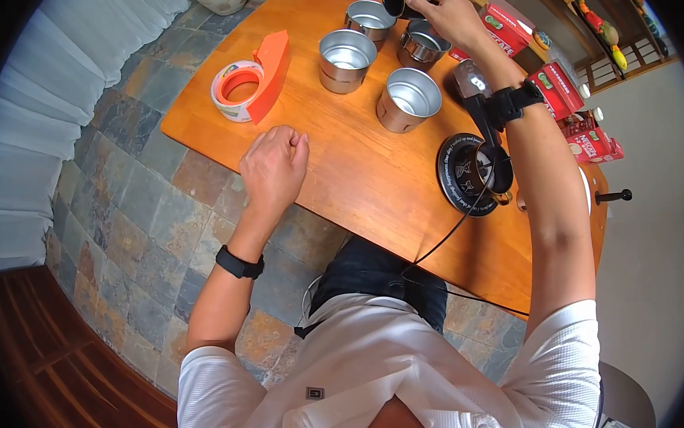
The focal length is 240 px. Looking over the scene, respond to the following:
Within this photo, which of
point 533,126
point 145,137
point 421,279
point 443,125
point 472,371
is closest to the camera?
point 533,126

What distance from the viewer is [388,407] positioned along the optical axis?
18.0cm

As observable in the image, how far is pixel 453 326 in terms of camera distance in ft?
3.81

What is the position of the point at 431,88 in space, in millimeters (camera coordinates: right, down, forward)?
(129, -183, 303)

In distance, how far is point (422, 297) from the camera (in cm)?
54.2

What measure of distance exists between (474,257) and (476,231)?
44 millimetres

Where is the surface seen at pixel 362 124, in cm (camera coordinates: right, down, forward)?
(3.2, -14.1, 36.4)

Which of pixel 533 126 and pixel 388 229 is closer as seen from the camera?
pixel 533 126

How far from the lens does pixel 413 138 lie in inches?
14.66

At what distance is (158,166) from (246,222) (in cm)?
117.1

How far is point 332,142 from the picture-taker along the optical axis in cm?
35.8

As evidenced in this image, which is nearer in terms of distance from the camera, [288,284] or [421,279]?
[421,279]

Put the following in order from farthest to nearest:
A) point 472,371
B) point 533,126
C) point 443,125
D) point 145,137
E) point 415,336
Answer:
point 145,137 > point 443,125 > point 415,336 > point 472,371 > point 533,126

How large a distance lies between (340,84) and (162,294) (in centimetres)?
135.5

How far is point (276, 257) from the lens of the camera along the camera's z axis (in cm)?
107.0

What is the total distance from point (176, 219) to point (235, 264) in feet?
3.35

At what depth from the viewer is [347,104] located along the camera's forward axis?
1.192ft

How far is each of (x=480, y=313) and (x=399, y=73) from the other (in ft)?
4.71

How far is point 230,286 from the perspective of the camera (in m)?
0.29

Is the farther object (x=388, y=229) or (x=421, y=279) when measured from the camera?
(x=421, y=279)

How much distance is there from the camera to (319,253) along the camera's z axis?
1.12 m

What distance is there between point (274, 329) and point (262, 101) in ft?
3.42

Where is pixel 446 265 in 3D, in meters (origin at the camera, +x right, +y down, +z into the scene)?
(0.170, 0.083, 0.366)
